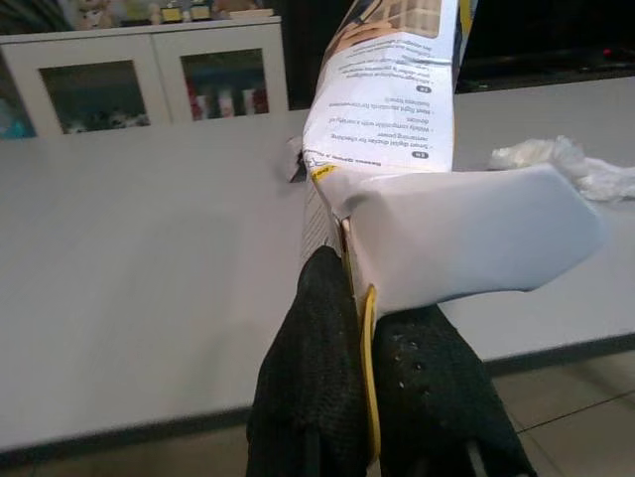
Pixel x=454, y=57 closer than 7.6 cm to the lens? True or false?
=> false
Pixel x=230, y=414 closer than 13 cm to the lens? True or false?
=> false
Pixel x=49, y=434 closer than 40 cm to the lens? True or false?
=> true
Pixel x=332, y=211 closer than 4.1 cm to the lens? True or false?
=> false
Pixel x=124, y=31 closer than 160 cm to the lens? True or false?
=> true
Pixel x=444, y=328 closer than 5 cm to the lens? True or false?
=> false
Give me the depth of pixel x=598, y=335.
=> That's 27.4 cm.
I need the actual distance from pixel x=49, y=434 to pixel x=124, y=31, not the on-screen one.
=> It comes to 112.3 cm.
